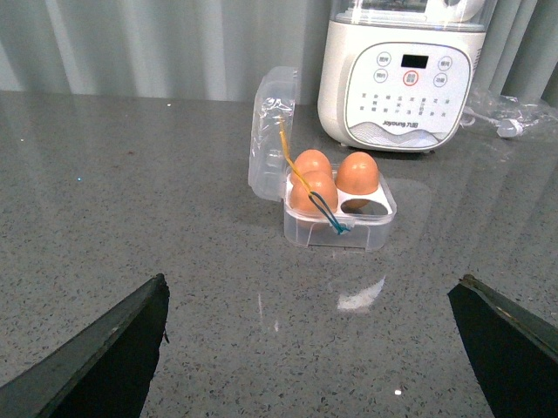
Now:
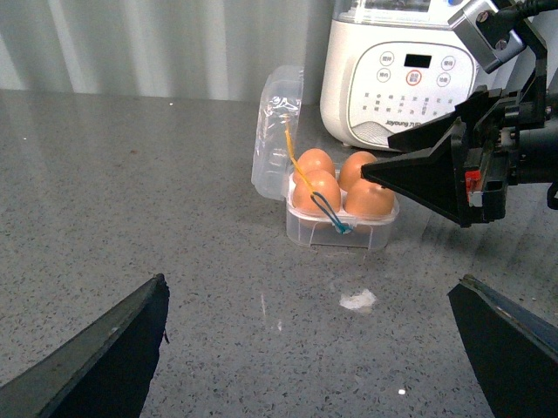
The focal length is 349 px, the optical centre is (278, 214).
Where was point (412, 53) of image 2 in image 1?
[409, 53]
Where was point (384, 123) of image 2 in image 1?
[382, 123]
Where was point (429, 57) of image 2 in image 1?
[426, 58]
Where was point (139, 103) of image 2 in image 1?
[136, 104]
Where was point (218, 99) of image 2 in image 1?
[216, 100]
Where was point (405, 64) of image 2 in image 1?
[402, 65]
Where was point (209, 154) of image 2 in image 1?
[207, 155]
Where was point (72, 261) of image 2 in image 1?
[69, 263]
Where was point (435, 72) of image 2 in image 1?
[432, 73]
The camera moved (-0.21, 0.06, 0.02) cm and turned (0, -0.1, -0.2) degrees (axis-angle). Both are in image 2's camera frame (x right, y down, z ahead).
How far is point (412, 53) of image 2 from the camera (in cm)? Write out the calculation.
In image 1: (409, 53)
Lens distortion: small
With the camera's turn undone = (409, 53) rotated by (0, 0.1, 0.2) degrees = (410, 53)
Shift in x = 410 - 412 = -2 px, too small to triangulate
Estimated depth ≈ 42.4 cm
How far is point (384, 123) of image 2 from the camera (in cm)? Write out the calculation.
In image 1: (382, 123)
Lens distortion: small
With the camera's turn undone = (382, 123) rotated by (0, 0.1, 0.2) degrees = (383, 123)
Shift in x = 383 - 384 = -1 px, too small to triangulate
Estimated depth ≈ 46.9 cm
